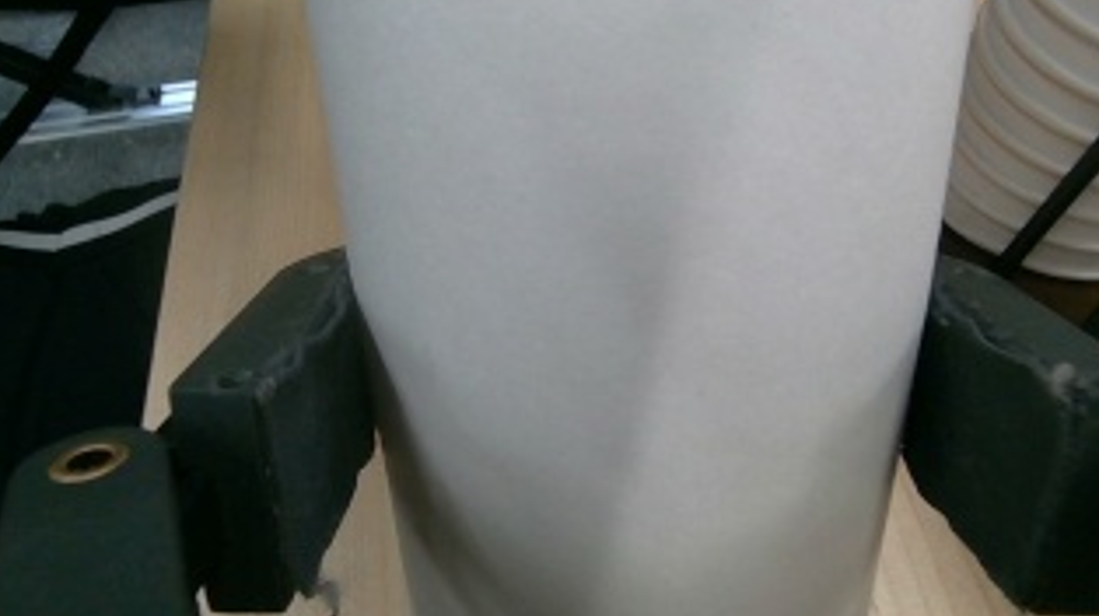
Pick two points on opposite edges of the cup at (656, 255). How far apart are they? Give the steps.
Real span ≈ 5.8 cm
Opposite edges: (348, 255), (932, 255)
Span in the image = 932 − 348 = 584 px
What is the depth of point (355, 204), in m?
0.073
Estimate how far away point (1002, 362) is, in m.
0.073
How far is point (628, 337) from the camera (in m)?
0.065
